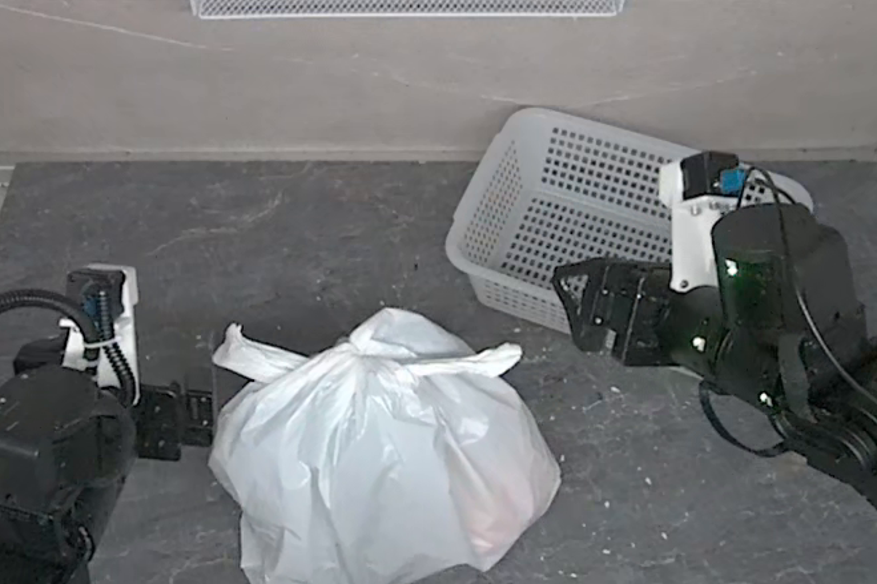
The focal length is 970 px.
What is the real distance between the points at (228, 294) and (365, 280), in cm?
15.7
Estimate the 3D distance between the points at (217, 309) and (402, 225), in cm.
24.3
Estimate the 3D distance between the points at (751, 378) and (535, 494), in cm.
32.8
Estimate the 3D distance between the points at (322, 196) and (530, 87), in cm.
28.8
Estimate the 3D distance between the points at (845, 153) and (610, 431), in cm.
55.6
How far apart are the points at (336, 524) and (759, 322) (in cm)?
38.2
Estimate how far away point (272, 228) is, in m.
1.174
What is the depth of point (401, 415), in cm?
75.6
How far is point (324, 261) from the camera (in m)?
1.135
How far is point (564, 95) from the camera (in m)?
1.211
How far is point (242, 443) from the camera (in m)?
0.769
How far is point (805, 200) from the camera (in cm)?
106.3
